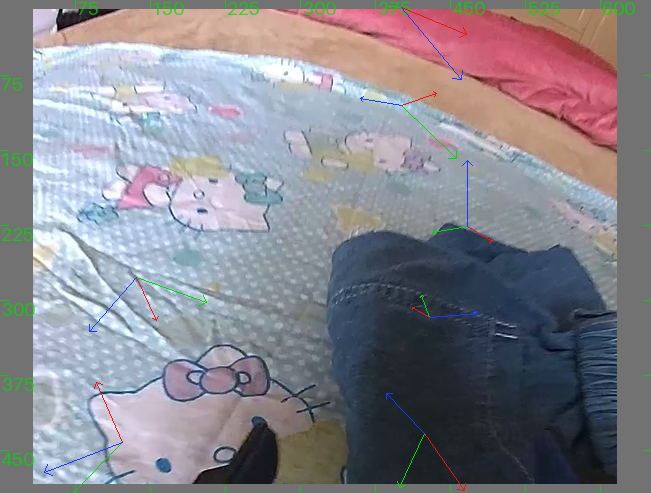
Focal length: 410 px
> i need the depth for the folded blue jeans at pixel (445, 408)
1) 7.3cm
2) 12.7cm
2
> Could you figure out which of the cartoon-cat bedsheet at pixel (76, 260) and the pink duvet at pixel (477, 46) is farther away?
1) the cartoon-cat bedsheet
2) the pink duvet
2
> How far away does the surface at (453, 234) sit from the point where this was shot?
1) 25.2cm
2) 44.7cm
1
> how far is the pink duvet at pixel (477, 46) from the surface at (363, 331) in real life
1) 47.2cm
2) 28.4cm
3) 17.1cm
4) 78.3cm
4
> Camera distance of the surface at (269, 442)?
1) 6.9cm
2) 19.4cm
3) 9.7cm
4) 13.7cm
3
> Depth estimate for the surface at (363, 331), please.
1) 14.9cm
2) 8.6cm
1
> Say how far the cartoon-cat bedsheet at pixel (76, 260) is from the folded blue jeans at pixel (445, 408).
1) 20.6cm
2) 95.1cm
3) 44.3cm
1
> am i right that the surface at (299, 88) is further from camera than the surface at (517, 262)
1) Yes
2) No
1
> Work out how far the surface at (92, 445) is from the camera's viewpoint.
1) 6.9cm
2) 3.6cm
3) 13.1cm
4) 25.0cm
3
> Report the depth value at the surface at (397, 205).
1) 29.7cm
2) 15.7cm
1
